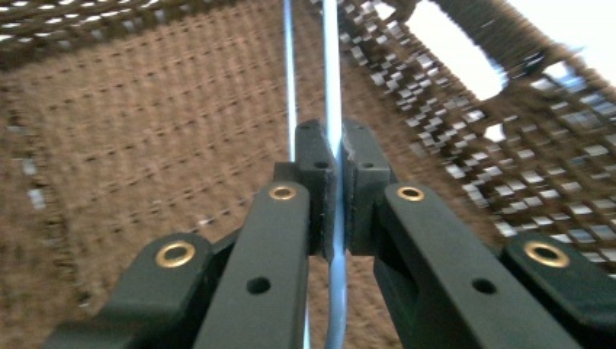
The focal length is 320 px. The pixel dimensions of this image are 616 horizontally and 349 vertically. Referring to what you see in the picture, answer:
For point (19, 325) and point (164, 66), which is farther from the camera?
point (164, 66)

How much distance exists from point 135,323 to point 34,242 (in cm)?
15.3

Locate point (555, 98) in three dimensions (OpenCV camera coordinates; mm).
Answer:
(131, -40, 165)

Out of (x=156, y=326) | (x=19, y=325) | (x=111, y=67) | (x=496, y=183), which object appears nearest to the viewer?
(x=156, y=326)

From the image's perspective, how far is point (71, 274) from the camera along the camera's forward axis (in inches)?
6.73

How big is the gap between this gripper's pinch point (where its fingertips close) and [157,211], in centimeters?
13.3

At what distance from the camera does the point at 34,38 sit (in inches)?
8.73

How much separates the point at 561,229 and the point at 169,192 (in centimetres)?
24.2

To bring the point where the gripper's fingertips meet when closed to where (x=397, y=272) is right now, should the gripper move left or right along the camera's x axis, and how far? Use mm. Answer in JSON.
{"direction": "right", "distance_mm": 17}

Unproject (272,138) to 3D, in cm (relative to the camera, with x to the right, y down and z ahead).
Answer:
(-2.6, -2.6, 23.1)

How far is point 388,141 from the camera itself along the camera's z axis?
246 millimetres

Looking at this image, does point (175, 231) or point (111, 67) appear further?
point (111, 67)

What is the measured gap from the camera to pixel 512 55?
0.172 meters

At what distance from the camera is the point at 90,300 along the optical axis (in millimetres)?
168

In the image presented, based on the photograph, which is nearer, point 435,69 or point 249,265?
point 249,265

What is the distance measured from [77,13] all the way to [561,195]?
343mm

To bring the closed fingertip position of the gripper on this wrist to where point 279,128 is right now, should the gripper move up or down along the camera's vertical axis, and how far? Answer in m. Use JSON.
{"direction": "up", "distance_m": 0.030}

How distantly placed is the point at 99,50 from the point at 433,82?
0.808 feet

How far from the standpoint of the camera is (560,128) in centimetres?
16.9

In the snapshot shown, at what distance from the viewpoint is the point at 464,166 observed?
228 millimetres

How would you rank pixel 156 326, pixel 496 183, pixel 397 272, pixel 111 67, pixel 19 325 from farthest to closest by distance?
pixel 111 67
pixel 496 183
pixel 19 325
pixel 397 272
pixel 156 326

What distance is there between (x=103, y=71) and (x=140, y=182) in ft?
0.311

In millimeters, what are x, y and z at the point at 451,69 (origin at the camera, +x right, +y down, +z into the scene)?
(95, -70, 208)

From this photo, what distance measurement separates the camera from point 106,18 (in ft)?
0.791

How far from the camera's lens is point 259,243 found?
63 millimetres

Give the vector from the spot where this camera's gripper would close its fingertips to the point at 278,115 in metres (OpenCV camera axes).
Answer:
(-0.027, -0.040, 0.132)

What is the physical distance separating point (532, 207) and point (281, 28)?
0.237 m
